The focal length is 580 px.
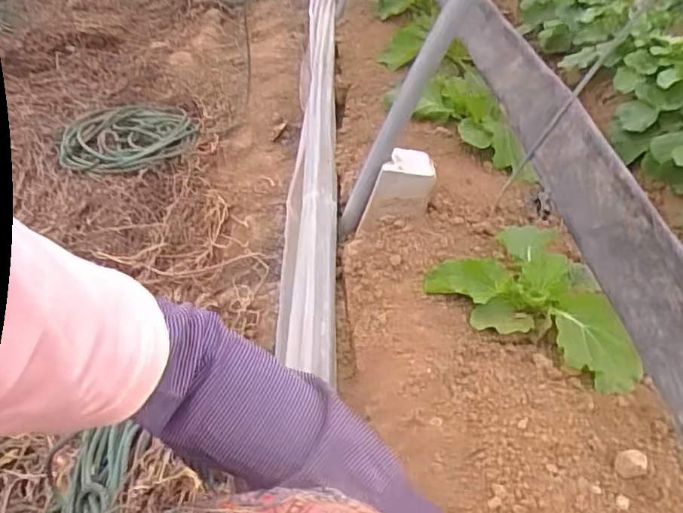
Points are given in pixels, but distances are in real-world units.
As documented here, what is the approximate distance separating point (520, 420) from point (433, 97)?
2.360 ft

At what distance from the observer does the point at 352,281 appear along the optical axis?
0.853 m

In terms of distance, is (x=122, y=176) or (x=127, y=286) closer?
(x=127, y=286)

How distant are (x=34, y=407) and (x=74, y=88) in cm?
162.3

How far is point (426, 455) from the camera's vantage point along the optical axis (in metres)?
0.609

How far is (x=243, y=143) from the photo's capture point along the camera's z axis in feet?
5.000

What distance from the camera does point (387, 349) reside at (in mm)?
738

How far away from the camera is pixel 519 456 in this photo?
1.985 feet

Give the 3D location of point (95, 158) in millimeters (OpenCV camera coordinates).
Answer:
(-595, -238, 1401)

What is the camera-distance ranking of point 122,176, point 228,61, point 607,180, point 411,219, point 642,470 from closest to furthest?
point 642,470 < point 607,180 < point 411,219 < point 122,176 < point 228,61

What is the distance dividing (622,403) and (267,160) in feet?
3.318

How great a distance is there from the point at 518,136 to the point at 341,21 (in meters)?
0.808

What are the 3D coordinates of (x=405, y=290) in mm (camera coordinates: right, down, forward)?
(89, 47, 798)

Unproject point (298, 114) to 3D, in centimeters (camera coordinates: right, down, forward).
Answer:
(-11.5, -38.5, 157.1)

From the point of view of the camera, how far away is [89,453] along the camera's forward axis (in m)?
0.796

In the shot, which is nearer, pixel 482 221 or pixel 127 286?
pixel 127 286

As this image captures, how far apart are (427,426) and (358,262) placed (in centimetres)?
29.4

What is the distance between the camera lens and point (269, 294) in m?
1.024

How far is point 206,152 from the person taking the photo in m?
1.457

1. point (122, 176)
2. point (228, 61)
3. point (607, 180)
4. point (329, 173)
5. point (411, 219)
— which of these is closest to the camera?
point (607, 180)

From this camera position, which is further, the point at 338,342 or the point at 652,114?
the point at 652,114

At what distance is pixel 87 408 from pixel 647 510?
0.558 metres

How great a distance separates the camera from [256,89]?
1793 mm
